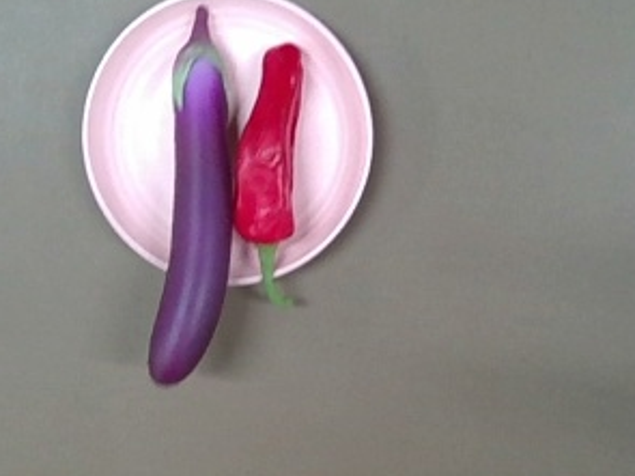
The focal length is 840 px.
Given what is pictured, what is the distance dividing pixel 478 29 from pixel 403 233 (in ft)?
0.49

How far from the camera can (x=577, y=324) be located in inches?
23.32

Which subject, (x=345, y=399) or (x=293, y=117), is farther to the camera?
(x=345, y=399)

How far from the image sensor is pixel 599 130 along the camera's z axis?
0.58m

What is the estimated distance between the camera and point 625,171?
57.9cm

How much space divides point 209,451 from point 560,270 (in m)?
0.29

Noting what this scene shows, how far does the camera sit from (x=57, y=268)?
0.61 meters

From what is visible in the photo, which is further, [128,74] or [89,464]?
[89,464]

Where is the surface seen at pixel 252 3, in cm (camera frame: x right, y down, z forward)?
(-4.3, -15.5, 56.1)

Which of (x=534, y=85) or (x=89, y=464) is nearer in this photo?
(x=534, y=85)

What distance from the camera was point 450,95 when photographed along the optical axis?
0.58 meters

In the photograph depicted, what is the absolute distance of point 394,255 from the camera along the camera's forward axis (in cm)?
59.5

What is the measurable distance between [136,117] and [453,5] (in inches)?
9.10

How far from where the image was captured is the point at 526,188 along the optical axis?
584mm

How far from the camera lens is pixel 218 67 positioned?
1.826ft

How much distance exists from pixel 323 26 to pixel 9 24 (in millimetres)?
225

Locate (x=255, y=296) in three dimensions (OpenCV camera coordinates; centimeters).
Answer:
(-4.5, 4.3, 60.5)

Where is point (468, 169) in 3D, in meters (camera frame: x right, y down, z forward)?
(0.105, -0.047, 0.585)

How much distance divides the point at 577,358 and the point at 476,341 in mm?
73

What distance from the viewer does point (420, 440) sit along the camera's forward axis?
0.61m

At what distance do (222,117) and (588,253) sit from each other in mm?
270
